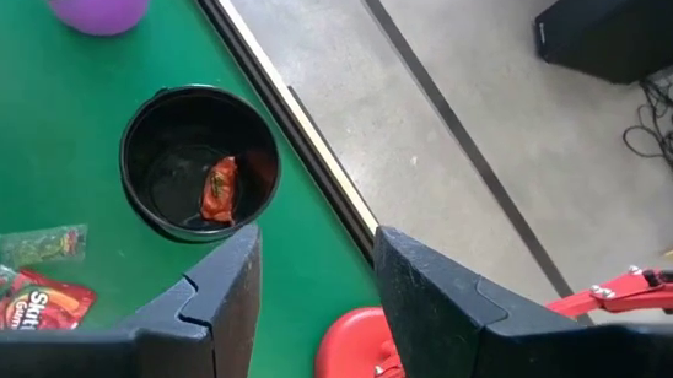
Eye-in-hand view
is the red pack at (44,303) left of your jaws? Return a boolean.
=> true
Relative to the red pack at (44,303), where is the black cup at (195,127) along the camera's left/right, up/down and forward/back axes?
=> right: 13.4 centimetres, up: 18.1 centimetres, forward: 6.3 centimetres
